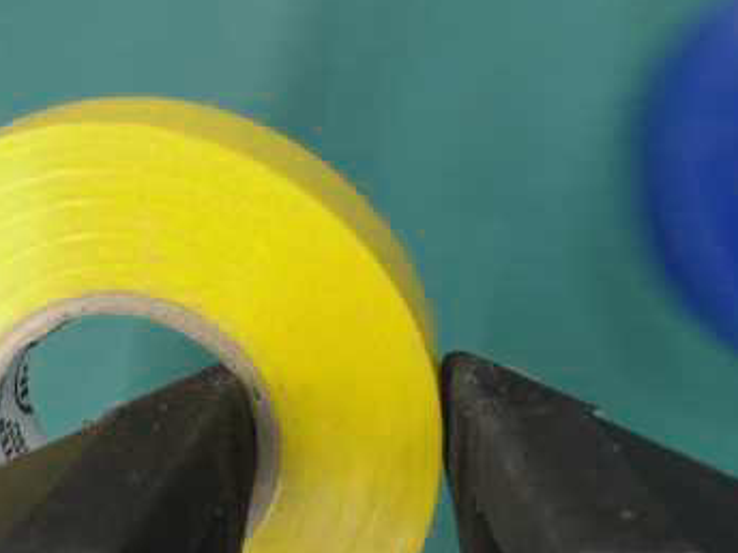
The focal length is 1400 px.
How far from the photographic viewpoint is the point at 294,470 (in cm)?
14.3

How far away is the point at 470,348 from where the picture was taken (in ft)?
0.778

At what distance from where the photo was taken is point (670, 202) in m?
0.226

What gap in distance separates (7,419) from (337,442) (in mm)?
35

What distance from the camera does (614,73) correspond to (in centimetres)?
24.5

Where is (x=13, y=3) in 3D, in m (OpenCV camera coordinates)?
(-0.058, -0.045, 0.230)

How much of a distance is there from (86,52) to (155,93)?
0.013m

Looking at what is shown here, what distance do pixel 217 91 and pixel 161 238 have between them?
10.3cm

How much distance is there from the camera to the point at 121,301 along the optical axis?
136 millimetres

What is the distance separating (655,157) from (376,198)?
0.047 metres

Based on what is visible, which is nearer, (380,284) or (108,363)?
(380,284)

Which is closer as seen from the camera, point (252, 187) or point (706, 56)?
point (252, 187)

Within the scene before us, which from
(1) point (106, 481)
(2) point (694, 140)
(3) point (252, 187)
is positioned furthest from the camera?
(2) point (694, 140)

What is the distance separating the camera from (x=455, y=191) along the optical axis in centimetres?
23.9

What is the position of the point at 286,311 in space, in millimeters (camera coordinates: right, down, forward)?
(-8, 3, 137)

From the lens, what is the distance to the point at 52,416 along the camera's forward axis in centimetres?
22.5

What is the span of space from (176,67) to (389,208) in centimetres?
4.2

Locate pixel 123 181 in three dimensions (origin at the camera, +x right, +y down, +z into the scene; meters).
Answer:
(-0.023, -0.009, 0.133)

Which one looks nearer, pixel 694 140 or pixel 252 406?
pixel 252 406

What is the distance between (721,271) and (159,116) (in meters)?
0.118

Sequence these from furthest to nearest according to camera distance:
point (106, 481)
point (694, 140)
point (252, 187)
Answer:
1. point (694, 140)
2. point (252, 187)
3. point (106, 481)

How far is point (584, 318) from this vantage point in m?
0.241

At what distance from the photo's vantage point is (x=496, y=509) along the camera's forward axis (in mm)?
125
